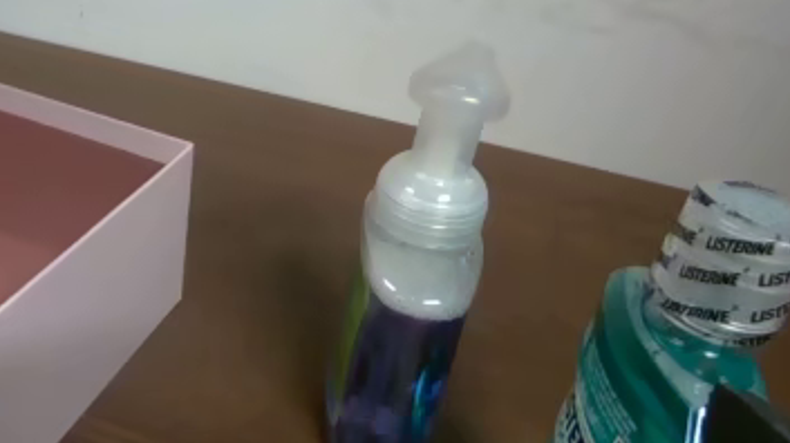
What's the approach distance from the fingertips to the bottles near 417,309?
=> Around 138 mm to go.
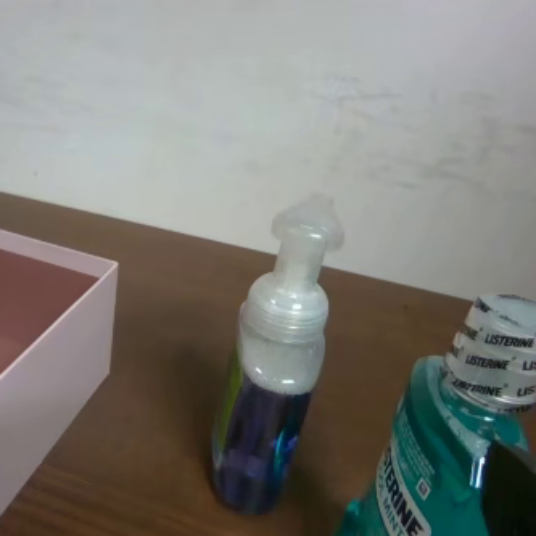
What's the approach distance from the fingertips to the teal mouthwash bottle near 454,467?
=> Around 65 mm to go.
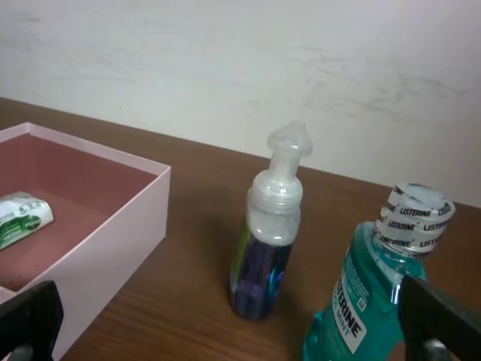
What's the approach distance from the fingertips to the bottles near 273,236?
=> Around 139 mm to go.
